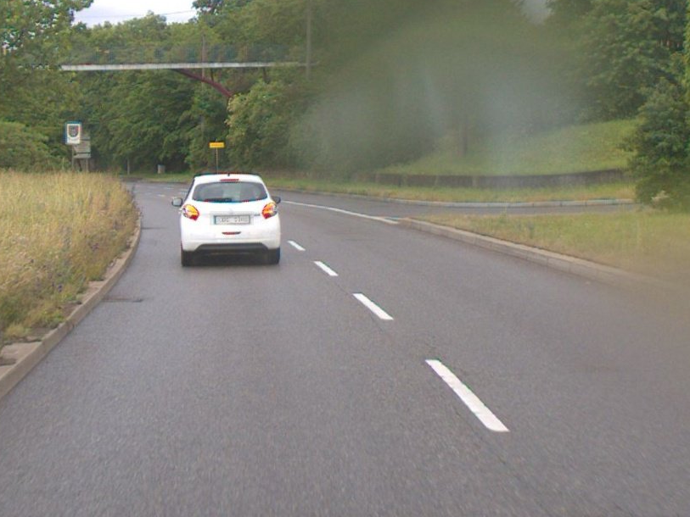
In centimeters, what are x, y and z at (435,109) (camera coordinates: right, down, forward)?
(431, -675, 6507)

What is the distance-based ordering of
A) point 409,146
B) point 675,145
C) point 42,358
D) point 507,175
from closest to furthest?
point 42,358 → point 675,145 → point 507,175 → point 409,146

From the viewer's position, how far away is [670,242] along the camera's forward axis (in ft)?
65.5

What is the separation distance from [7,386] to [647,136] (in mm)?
22542

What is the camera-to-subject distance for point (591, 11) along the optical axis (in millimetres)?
51775

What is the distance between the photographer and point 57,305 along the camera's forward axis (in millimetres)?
14041

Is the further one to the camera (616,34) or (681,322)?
(616,34)

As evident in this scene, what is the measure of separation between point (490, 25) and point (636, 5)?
27.8 meters

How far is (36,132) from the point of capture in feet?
216

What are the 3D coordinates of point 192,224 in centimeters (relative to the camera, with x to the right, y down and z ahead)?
(-245, -53, 2185)

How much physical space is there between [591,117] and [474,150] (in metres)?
6.86

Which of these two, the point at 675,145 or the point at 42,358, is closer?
the point at 42,358

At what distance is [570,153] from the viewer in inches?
1870

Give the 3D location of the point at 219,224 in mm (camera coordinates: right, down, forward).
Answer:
(-2010, -525, 21884)

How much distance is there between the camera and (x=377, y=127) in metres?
66.6

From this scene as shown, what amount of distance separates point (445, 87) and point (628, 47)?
675 inches

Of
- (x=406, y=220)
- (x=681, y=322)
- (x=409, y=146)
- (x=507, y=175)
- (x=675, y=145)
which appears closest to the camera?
(x=681, y=322)

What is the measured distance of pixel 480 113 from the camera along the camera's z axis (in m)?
61.5

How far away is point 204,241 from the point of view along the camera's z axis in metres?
21.9

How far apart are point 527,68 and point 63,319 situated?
4345cm

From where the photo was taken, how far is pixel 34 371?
35.5 ft

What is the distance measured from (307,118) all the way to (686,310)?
204 ft
